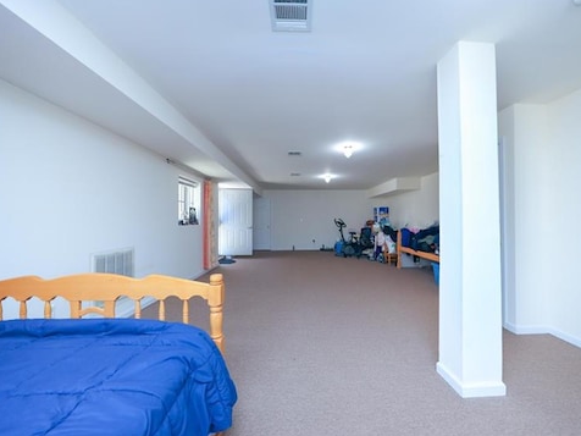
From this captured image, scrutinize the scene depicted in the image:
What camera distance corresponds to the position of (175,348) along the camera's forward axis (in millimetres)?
1200

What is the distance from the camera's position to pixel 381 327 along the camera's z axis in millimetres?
3035

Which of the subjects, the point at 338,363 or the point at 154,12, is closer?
the point at 154,12

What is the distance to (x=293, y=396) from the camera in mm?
1881

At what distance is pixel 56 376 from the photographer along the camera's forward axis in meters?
1.00

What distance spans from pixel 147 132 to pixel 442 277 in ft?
10.1

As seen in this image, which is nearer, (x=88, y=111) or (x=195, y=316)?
(x=88, y=111)

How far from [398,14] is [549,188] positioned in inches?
90.6

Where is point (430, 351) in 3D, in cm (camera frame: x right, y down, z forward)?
(118, 112, 245)

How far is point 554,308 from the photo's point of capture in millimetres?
2684

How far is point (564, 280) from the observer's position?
2.59 meters

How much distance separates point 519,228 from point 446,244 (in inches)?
50.7

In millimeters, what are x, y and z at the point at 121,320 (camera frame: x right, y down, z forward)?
(-751, 461, 1390)

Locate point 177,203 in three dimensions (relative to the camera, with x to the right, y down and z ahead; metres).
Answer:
(-1.86, -0.24, 5.12)

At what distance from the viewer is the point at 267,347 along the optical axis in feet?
8.58

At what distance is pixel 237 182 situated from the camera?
7216mm

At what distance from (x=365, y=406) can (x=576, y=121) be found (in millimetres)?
2904

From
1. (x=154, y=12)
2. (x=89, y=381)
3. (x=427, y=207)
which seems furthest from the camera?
(x=427, y=207)

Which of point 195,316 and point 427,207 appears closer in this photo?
point 195,316

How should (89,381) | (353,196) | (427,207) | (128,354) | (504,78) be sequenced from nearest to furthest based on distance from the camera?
(89,381)
(128,354)
(504,78)
(427,207)
(353,196)

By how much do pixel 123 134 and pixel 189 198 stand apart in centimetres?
275

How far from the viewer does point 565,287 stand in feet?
8.46

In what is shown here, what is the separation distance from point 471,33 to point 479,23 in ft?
0.30
